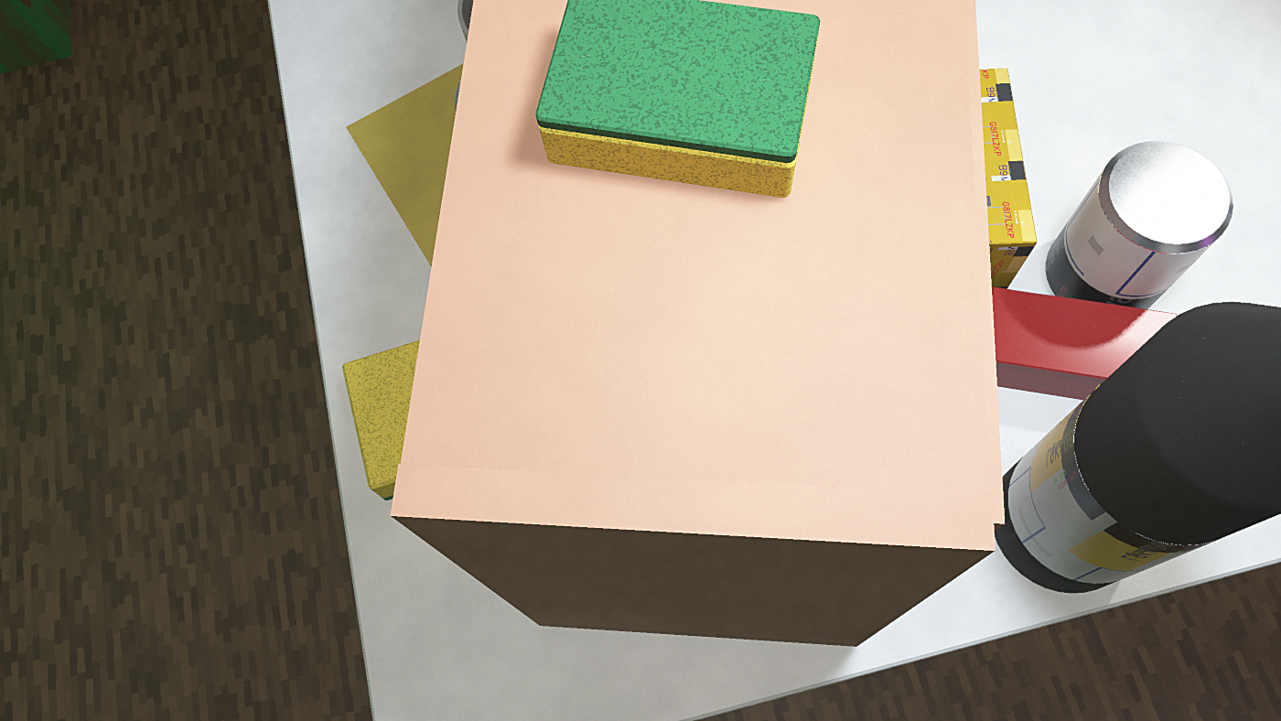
Input: Judging from the image, how far is the point at (824,581) from the sponge located at (680,91)? I need it in mm. Tell me briefly.
Output: About 191 mm, straight-line.
Input: Tell me how far into the scene the sponge located at (680,91) sits, measured from the camera. I need it in mm. Tell me briefly.
Output: About 347 mm.
Input: is the point at (824,581) closer than 300 mm to the camera
Output: No.
Input: What's the distance from my viewpoint to the block located at (1064,340)? I need it in mm. Tell me briefly.
Output: Roughly 627 mm from the viewpoint.
Input: How far back from the lens is the can located at (1140,226)? I need it in mm. Tell me briefly.
Output: Looks like 577 mm.
Input: Estimate the distance from the camera to the point at (67,472). I need it in mm. Answer in a sentence.
Output: Its depth is about 1547 mm.
